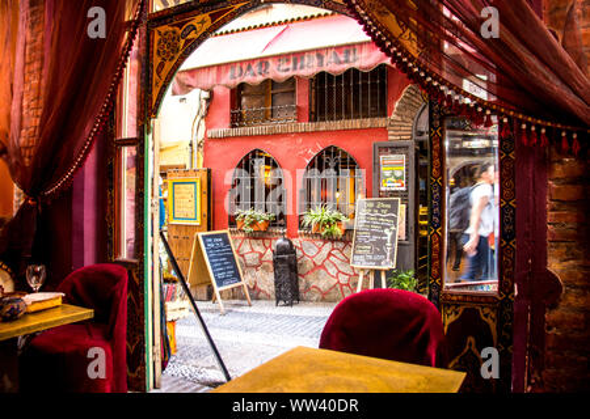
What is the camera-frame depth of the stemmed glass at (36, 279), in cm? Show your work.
Opposite edges: (35, 264), (35, 292)
True size across the view ≈ 19.0 cm
Apparent size = 292 - 264 = 28 px
Focal length ≈ 420 px
Depth = focal length * true size / apparent size = 420 * 19.0 / 28 = 285.0 cm
